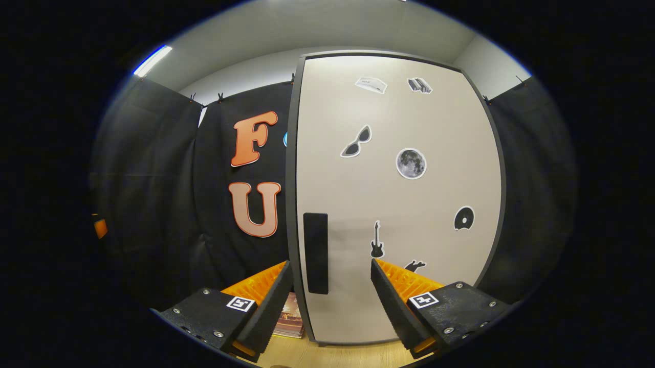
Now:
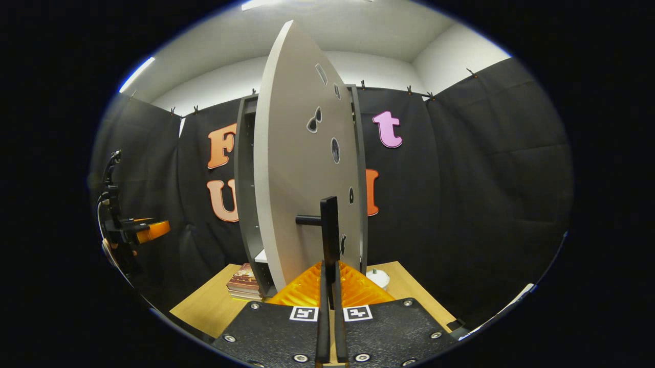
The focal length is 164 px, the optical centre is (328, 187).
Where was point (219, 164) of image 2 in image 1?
[246, 162]
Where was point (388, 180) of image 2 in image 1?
hidden
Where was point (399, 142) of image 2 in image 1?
hidden
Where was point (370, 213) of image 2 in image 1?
hidden
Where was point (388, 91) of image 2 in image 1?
hidden
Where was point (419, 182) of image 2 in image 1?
hidden
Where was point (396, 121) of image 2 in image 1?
hidden
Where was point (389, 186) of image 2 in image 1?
hidden
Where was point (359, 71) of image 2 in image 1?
hidden
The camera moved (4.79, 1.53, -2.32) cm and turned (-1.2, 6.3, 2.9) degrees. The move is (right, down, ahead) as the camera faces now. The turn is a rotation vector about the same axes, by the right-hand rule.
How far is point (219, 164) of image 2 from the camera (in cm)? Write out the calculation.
In image 1: (246, 162)
Lens distortion: too large to triangulate
Depth ≈ 40.0 cm
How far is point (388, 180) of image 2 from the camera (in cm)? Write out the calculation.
In image 1: hidden, so can't triangulate
Depth ≈ 41.4 cm
